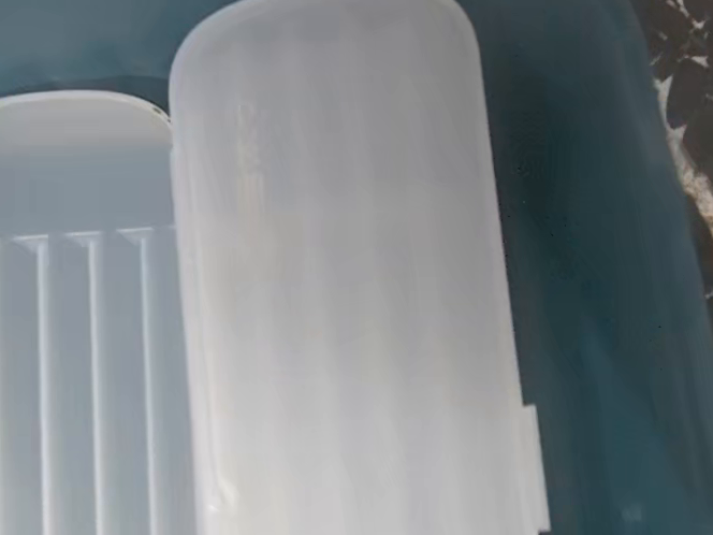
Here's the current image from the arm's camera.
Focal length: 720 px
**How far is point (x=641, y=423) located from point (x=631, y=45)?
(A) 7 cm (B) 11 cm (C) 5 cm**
(A)

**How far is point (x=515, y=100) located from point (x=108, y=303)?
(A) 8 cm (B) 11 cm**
(B)

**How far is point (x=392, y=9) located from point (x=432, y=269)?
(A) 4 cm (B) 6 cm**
(B)

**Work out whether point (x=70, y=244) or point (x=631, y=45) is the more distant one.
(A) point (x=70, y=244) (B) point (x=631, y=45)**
(A)

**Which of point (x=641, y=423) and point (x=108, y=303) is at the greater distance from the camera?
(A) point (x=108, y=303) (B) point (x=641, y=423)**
(A)

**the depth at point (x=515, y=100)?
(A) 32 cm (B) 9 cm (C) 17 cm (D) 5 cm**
(C)

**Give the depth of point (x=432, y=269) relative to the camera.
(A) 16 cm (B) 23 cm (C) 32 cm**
(A)

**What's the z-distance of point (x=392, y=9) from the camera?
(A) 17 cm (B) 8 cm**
(A)

